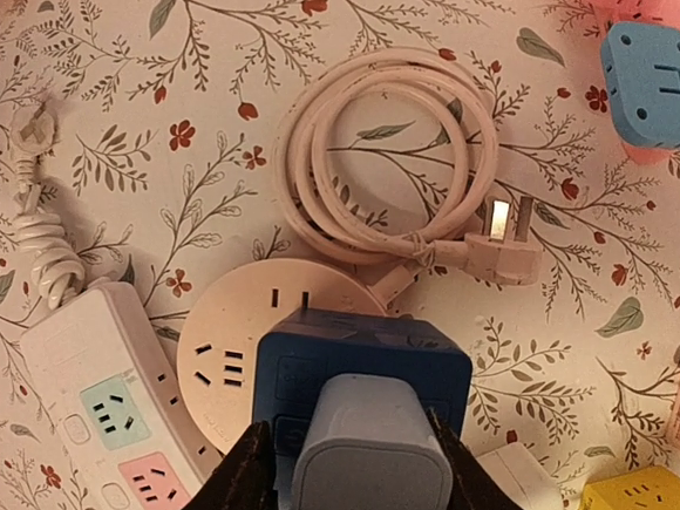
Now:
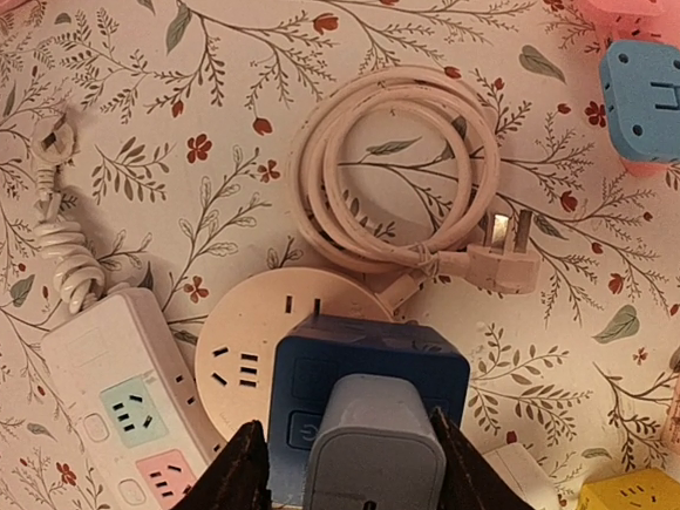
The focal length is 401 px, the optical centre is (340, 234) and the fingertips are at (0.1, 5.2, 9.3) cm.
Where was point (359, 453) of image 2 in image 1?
[351, 468]
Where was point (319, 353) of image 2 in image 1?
[306, 351]
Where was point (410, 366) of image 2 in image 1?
[406, 364]
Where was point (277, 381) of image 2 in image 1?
[260, 381]
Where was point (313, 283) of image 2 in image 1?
[301, 275]
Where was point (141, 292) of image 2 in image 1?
[121, 286]
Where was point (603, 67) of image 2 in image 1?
[604, 49]
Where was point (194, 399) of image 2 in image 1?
[176, 399]
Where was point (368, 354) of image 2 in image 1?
[360, 352]
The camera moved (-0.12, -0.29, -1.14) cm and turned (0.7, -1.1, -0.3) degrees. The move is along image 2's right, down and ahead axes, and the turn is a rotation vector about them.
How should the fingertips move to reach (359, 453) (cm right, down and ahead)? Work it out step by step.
Match in image 1: (351, 468)
Lens distortion: noticeable, but triangulation still works here
Corrected for the turn = (351, 468) rotated by (-0.7, 1.1, 0.3) degrees = (358, 475)
Parallax in y = 475 - 453 = 22 px
Pixels from centre = 475 - 234 = 241 px
Depth = (focal length * move down - pixels from centre * move ahead) / parallax = (401 * (-0.29) - 241 * (-1.14)) / 22 = (-116.29 - (-274.74)) / 22 = 158.45 / 22 = 7.2 cm
Right of the camera ≈ 0.4 cm
Down from the camera ≈ 4.4 cm
From the fingertips = (right, down, depth) - fingertips = (0.4, 4.4, 7.2) - (0.1, 5.2, 9.3) = (0.3, -0.8, -2.1) cm
Is that point where the fingertips would close? maybe
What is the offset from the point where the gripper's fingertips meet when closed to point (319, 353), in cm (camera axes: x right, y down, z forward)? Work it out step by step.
Match in image 1: (306, 351)
Lens distortion: small
Corrected for the turn = (306, 351) rotated by (-0.7, 1.1, 0.3) degrees = (313, 356)
Parallax in x = 313 - 319 = -6 px, too small to triangulate
Estimated depth ≈ 11.3 cm
Right of the camera = (x - centre x) * depth / focal length = (319 - 340) * 11.3 / 401 = -0.6 cm
Down from the camera = (y - centre y) * depth / focal length = (353 - 234) * 11.3 / 401 = 3.4 cm
From the fingertips = (right, down, depth) - fingertips = (-0.6, 3.4, 11.3) - (0.1, 5.2, 9.3) = (-0.7, -1.8, 2.0) cm
Is that point where the fingertips would close? no
